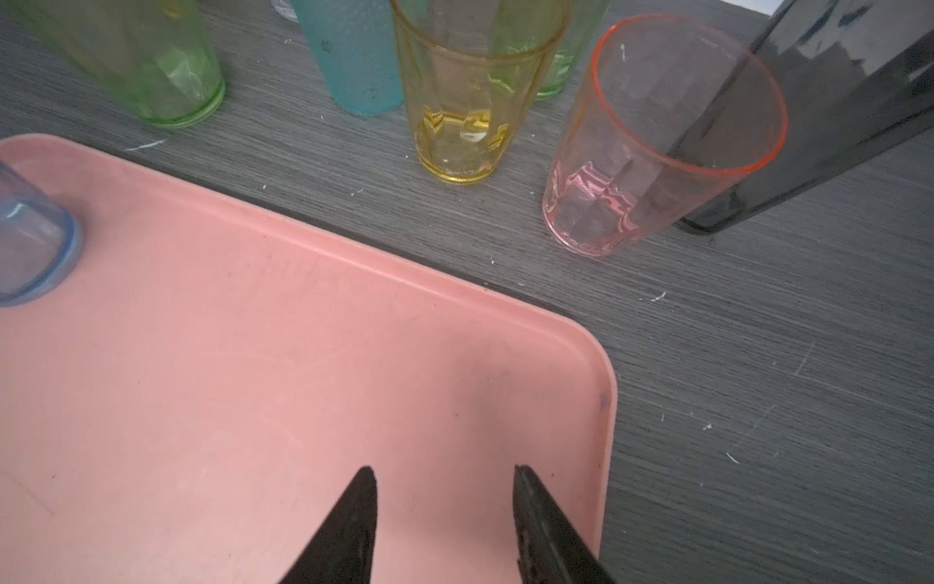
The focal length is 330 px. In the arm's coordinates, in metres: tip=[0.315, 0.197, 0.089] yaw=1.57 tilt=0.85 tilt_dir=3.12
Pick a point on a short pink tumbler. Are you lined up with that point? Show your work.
Short pink tumbler: pixel (676, 86)
Where the gripper would land if it went straight down: (441, 461)
Error right in the picture ≈ 0.120 m
Error up in the picture ≈ 0.167 m
Picture right, in the arm's axes = (cos(yaw), sin(yaw)) = (cos(1.57), sin(1.57)) = (0.001, 1.000)
Picture up, in the arm's axes = (-sin(yaw), cos(yaw)) = (-1.000, 0.001)
Move = error right · picture right + error up · picture up = 0.120 · (0.001, 1.000) + 0.167 · (-1.000, 0.001) = (-0.167, 0.120) m
Target = tip + move = (0.315, 0.197) + (-0.167, 0.120) = (0.148, 0.317) m
Length of the move = √((-0.167)² + 0.120²) = 0.206 m
Lined up (within 0.02 m)? 0.206 ≥ 0.02, so no
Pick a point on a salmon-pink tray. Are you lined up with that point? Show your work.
Salmon-pink tray: pixel (241, 355)
Where the gripper would land if it went straight down: (441, 461)
Error right in the picture ≈ -0.105 m
Error up in the picture ≈ 0.048 m
Picture right, in the arm's axes = (cos(yaw), sin(yaw)) = (cos(1.57), sin(1.57)) = (0.001, 1.000)
Picture up, in the arm's axes = (-sin(yaw), cos(yaw)) = (-1.000, 0.001)
Move = error right · picture right + error up · picture up = -0.105 · (0.001, 1.000) + 0.048 · (-1.000, 0.001) = (-0.048, -0.105) m
Target = tip + move = (0.315, 0.197) + (-0.048, -0.105) = (0.267, 0.092) m
Length of the move = √((-0.048)² + (-0.105)²) = 0.115 m
Lined up (within 0.02 m)? 0.115 ≥ 0.02, so no
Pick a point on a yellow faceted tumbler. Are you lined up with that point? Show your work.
Yellow faceted tumbler: pixel (468, 122)
Where the gripper would land if it went straight down: (441, 461)
Error right in the picture ≈ 0.013 m
Error up in the picture ≈ 0.152 m
Picture right, in the arm's axes = (cos(yaw), sin(yaw)) = (cos(1.57), sin(1.57)) = (0.001, 1.000)
Picture up, in the arm's axes = (-sin(yaw), cos(yaw)) = (-1.000, 0.001)
Move = error right · picture right + error up · picture up = 0.013 · (0.001, 1.000) + 0.152 · (-1.000, 0.001) = (-0.152, 0.013) m
Target = tip + move = (0.315, 0.197) + (-0.152, 0.013) = (0.163, 0.210) m
Length of the move = √((-0.152)² + 0.013²) = 0.153 m
Lined up (within 0.02 m)? 0.153 ≥ 0.02, so no
